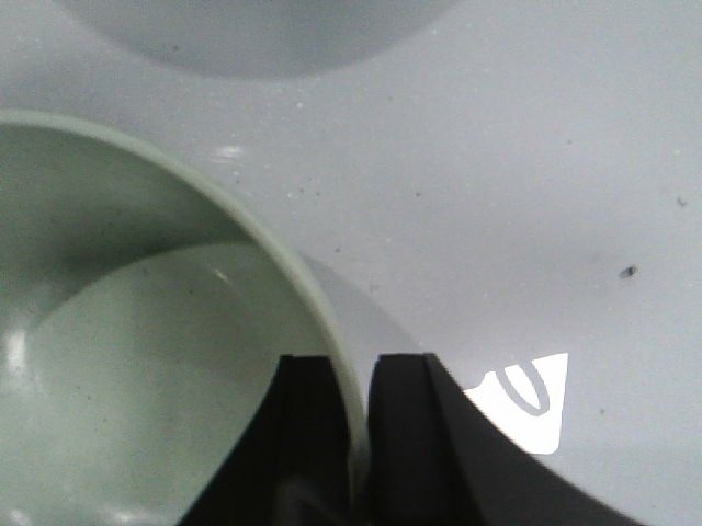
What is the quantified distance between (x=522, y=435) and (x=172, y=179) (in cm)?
12.1

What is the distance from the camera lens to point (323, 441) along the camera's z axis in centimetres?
8.5

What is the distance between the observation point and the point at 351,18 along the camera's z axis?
0.148 meters

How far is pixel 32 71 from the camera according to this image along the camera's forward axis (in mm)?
159

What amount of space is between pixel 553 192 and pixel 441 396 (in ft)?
0.262

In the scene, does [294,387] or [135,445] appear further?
[135,445]

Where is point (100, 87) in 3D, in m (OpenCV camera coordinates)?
(-0.071, -0.047, 0.158)

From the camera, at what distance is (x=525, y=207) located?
0.492ft

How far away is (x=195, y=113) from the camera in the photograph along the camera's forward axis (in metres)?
0.154

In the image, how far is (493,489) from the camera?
0.233 feet

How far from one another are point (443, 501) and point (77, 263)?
0.120 m

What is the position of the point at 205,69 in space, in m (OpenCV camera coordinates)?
(-0.040, -0.051, 0.152)

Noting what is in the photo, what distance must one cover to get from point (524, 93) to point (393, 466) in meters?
0.108

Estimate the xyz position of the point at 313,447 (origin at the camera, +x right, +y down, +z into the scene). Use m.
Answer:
(-0.005, 0.030, 0.083)

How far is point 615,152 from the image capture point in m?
0.146

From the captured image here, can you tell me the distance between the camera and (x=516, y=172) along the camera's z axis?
5.88 inches

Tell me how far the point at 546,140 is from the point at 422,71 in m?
0.039

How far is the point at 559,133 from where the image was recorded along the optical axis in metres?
0.147

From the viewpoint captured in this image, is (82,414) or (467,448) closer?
(467,448)

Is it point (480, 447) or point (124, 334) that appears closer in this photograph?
point (480, 447)

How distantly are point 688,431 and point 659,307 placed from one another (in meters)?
0.036
